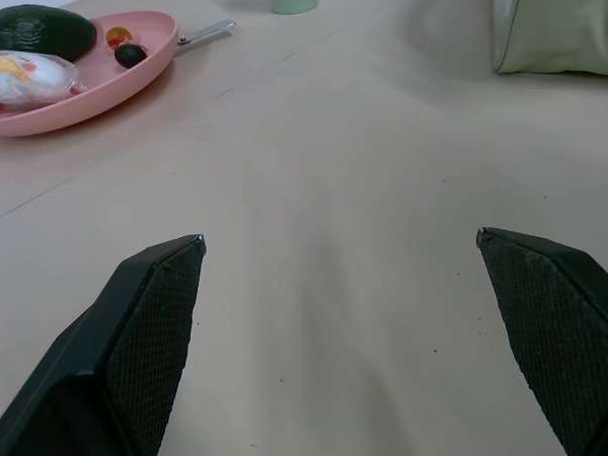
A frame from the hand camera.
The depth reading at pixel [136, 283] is 69 mm.
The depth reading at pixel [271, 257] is 201 mm.
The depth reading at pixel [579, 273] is 69 mm.
